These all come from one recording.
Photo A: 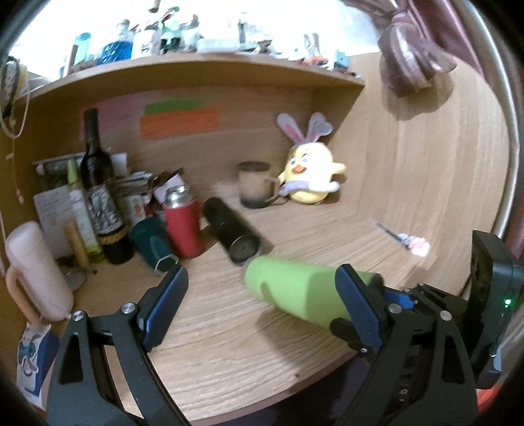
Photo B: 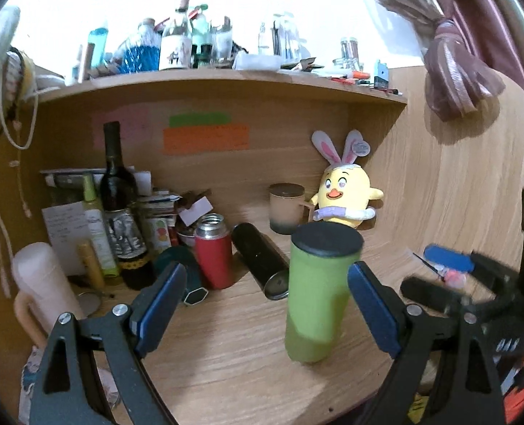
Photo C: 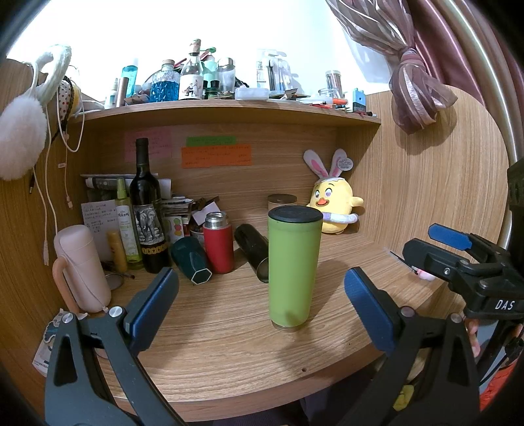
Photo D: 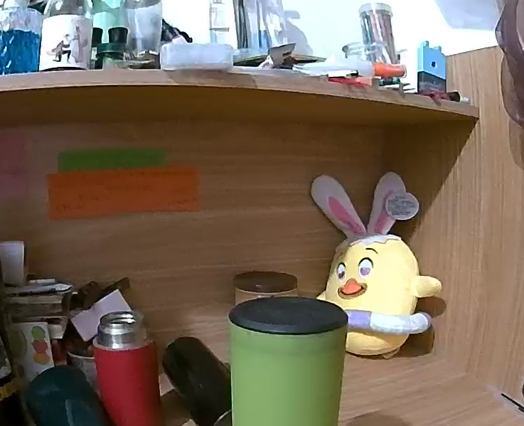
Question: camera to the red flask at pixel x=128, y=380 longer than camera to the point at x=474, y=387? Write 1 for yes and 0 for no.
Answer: 0

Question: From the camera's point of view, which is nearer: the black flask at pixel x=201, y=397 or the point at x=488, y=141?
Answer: Checking the black flask at pixel x=201, y=397 against the point at x=488, y=141, the one with less depth is the black flask at pixel x=201, y=397.

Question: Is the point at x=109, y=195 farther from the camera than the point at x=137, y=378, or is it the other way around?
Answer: Looking at the point at x=109, y=195 and the point at x=137, y=378, the one further back is the point at x=109, y=195.

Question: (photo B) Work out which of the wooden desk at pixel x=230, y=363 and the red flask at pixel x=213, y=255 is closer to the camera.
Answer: Checking the wooden desk at pixel x=230, y=363 against the red flask at pixel x=213, y=255, the one with less depth is the wooden desk.

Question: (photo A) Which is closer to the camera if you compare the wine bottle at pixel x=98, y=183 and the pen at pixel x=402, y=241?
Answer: Weighing the wine bottle at pixel x=98, y=183 against the pen at pixel x=402, y=241 for camera distance, the nearer is the wine bottle.

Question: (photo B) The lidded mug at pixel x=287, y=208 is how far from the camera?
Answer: Looking through the camera, the lidded mug at pixel x=287, y=208 is about 53.2 cm away.

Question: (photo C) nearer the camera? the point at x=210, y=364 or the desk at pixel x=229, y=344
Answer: Between the point at x=210, y=364 and the desk at pixel x=229, y=344, the lens is nearest to the point at x=210, y=364.

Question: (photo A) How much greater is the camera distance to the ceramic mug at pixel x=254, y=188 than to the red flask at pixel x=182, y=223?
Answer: The range offset of the ceramic mug at pixel x=254, y=188 beyond the red flask at pixel x=182, y=223 is 20.1 cm.

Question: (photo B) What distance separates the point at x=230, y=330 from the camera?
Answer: The camera sees the point at x=230, y=330 at a depth of 28.9 cm.

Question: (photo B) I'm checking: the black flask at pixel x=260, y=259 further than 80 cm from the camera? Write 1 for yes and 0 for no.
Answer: 0

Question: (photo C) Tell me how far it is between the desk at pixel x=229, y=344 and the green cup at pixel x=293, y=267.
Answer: A straight line from the desk at pixel x=229, y=344 to the green cup at pixel x=293, y=267 would be 14.8 cm long.

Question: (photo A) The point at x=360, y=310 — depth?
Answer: The distance from the camera to the point at x=360, y=310 comes out to 7.6 cm.

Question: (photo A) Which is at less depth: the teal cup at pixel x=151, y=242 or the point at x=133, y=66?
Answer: From the camera's viewpoint, the closer of the teal cup at pixel x=151, y=242 and the point at x=133, y=66 is the point at x=133, y=66.

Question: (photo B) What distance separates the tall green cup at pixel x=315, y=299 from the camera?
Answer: The distance from the camera to the tall green cup at pixel x=315, y=299 is 18.0 cm.

